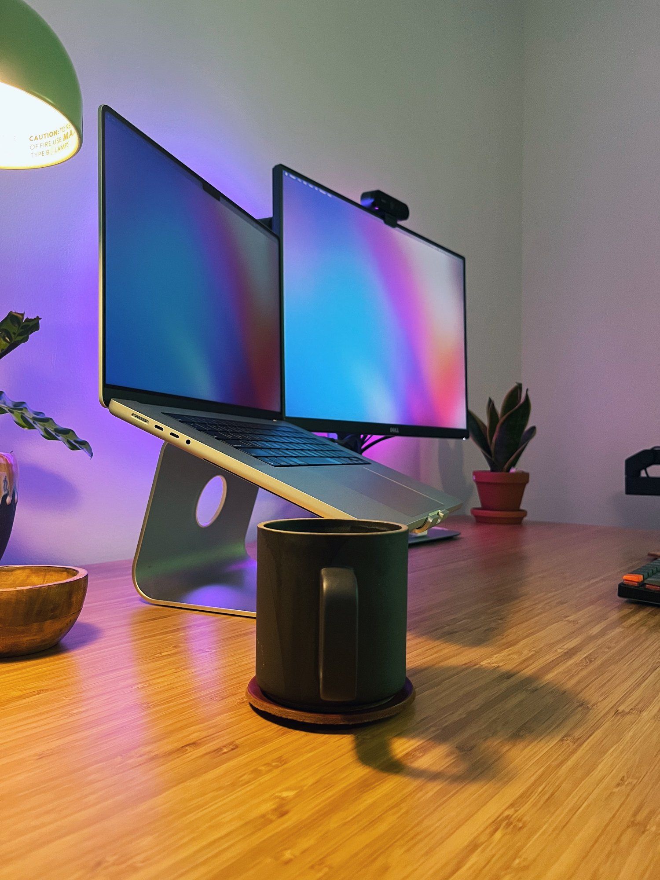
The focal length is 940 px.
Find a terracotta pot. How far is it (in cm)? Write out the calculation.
Location: (500, 489)
Edge pixels: (477, 489), (523, 488)
Size in the image = √((523 - 477)² + (489 - 488)²) = 46 px
True size ≈ 7.7 cm
Distance = focal length · true size / size in the image = 940 · 7.7 / 46 = 157.3 cm
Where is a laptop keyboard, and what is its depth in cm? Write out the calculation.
Location: (273, 442)
Edge pixels: (167, 412), (364, 462)
Size in the image = √((364 - 167)² + (462 - 412)²) = 203 px
True size ≈ 18.6 cm
Distance = focal length · true size / size in the image = 940 · 18.6 / 203 = 86.1 cm
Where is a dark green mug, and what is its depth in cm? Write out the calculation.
Location: (331, 612)
Edge pixels: (328, 711), (333, 519)
Size in the image = √((333 - 328)² + (711 - 519)²) = 192 px
True size ≈ 11.5 cm
Distance = focal length · true size / size in the image = 940 · 11.5 / 192 = 56.3 cm
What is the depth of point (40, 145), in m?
0.85
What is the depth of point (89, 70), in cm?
104.6
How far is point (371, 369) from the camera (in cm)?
124.5
